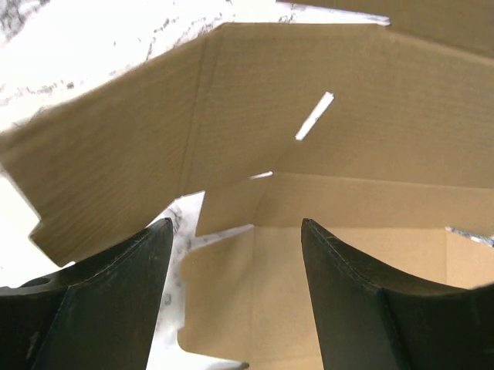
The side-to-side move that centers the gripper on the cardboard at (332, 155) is 2 inches to the right.
